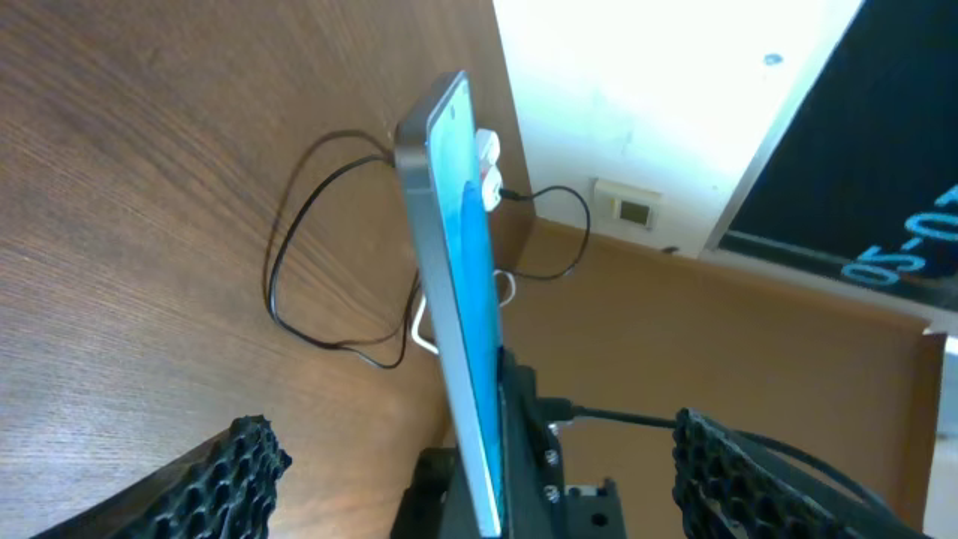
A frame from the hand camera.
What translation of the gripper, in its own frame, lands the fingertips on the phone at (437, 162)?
Left: 0.8 cm, up: 4.7 cm, forward: 3.4 cm

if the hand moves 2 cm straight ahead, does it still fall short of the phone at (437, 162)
Yes

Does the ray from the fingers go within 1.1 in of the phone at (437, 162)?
No

